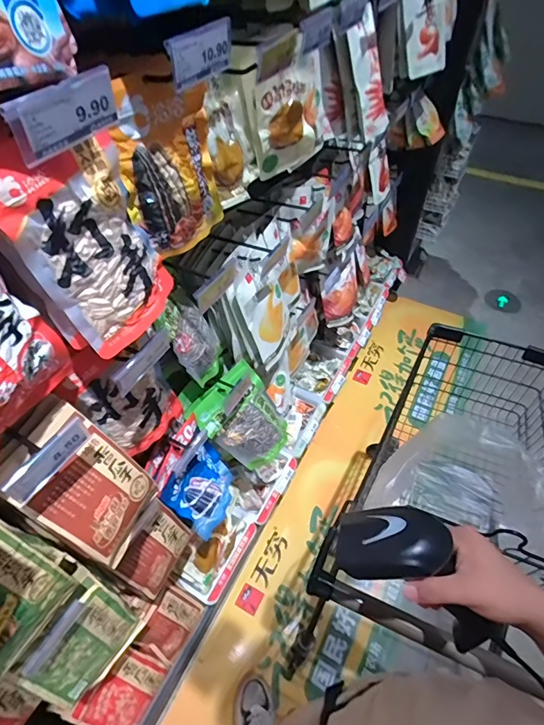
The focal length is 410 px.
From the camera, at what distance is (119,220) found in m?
0.453

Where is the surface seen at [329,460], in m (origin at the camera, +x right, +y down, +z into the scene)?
(0.223, 0.382, 1.588)

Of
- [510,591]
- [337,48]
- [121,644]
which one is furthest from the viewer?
[337,48]

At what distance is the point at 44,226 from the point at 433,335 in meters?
0.920

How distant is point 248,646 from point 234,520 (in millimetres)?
370

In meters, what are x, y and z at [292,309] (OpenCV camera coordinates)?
(0.055, -0.142, 1.093)

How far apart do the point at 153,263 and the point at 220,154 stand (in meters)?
0.263

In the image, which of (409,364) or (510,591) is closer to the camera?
(510,591)

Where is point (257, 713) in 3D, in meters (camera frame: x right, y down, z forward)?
(-0.038, 0.929, 1.078)

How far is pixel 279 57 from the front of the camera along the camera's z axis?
1.786ft

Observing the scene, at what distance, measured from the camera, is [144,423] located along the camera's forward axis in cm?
70.3

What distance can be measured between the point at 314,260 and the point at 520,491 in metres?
0.815

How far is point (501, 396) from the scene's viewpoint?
1127mm

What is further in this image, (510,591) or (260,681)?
(260,681)

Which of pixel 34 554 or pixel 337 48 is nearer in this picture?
pixel 34 554

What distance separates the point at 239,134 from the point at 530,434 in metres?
0.971

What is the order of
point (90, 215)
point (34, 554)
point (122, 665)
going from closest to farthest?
point (90, 215), point (34, 554), point (122, 665)

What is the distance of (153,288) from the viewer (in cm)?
51.7

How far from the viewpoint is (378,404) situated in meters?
1.758

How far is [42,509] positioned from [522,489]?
1.069 meters

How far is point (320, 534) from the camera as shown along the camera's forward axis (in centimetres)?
141.9

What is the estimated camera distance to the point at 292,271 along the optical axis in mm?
1019

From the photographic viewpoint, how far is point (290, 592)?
1311 millimetres
